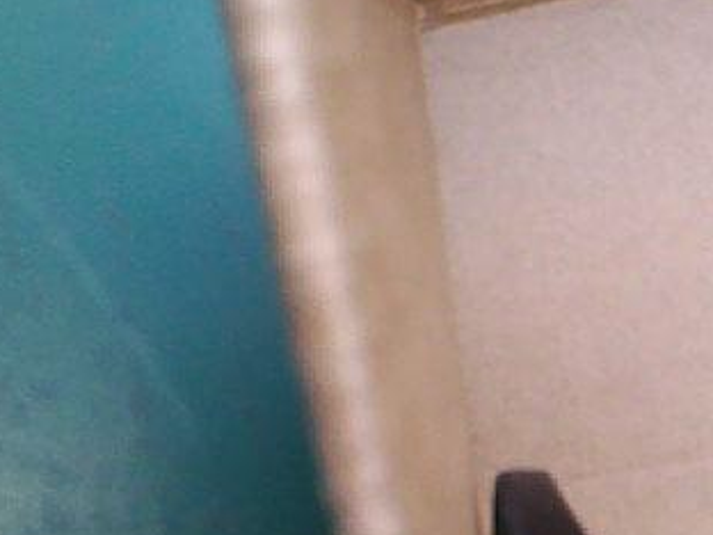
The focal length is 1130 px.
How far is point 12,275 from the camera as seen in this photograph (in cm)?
17.6

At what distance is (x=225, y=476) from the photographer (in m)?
0.174

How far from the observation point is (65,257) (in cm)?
17.5

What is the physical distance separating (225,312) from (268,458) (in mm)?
23

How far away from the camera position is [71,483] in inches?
6.97

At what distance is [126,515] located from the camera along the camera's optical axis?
176 mm

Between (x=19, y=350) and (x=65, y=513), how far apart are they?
26 millimetres

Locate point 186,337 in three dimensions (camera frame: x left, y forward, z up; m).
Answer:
(0.025, 0.173, -0.011)

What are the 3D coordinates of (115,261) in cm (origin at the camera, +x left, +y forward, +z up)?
(3.6, 17.4, 0.1)

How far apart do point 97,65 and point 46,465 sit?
61 millimetres

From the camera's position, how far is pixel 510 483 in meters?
0.111

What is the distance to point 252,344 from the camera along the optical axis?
172mm

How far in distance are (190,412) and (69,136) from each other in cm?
4.5

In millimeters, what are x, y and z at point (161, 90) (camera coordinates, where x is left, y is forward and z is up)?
(29, 171, 26)

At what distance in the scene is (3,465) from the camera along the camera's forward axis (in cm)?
17.8

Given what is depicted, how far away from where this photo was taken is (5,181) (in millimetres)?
175
